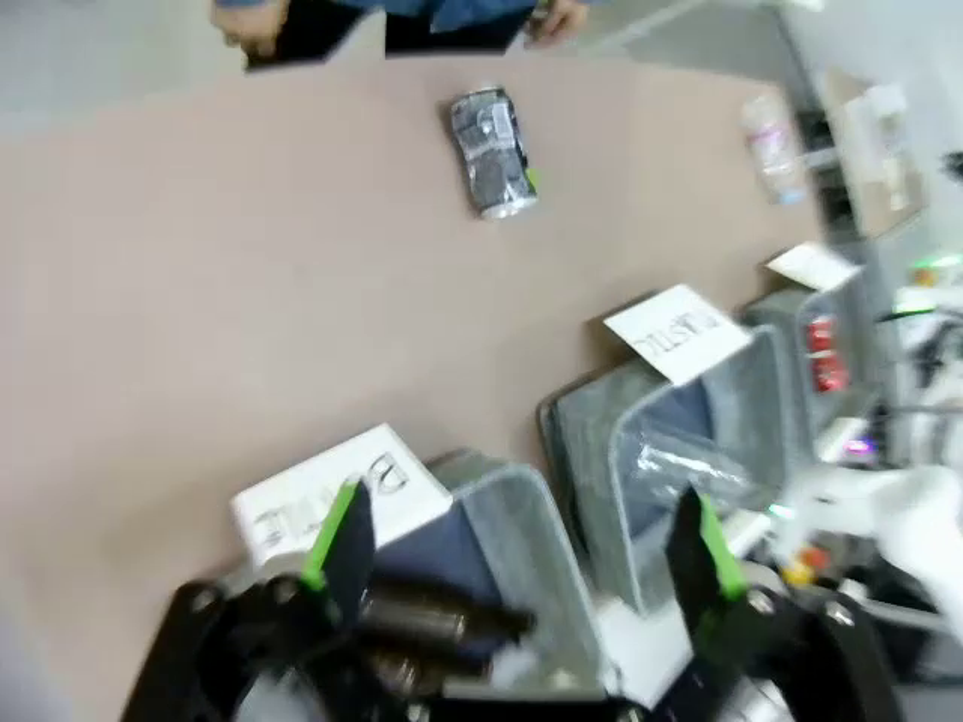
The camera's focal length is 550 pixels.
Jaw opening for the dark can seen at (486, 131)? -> It measures about 0.053 metres.
